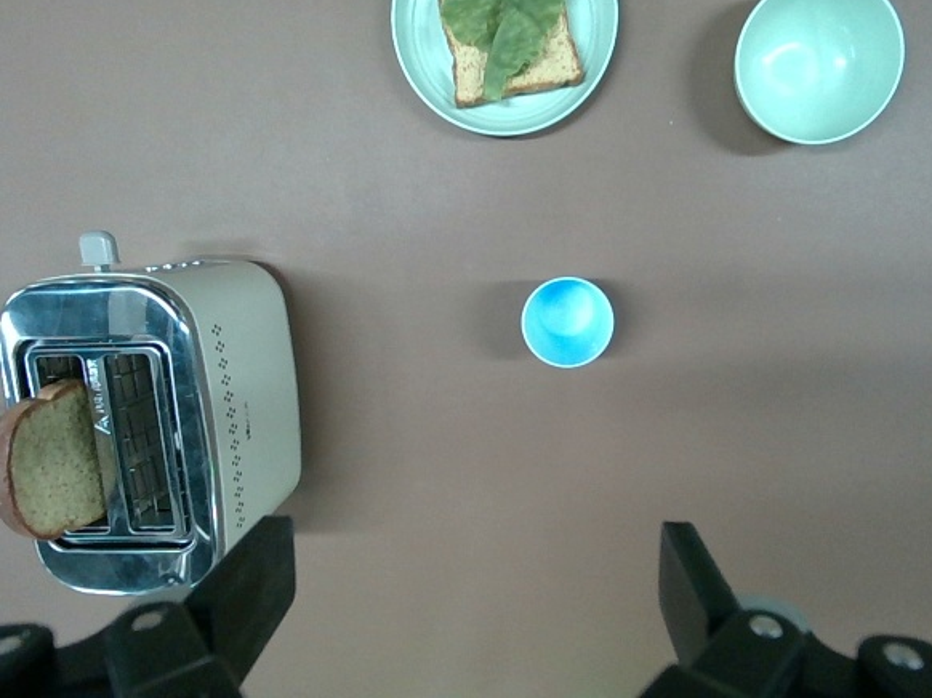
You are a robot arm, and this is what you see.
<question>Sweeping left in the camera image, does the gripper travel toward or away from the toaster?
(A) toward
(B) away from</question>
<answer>A</answer>
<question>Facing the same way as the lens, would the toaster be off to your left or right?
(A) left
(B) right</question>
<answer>A</answer>
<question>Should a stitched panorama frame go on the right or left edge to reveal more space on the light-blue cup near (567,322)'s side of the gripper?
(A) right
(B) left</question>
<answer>A</answer>
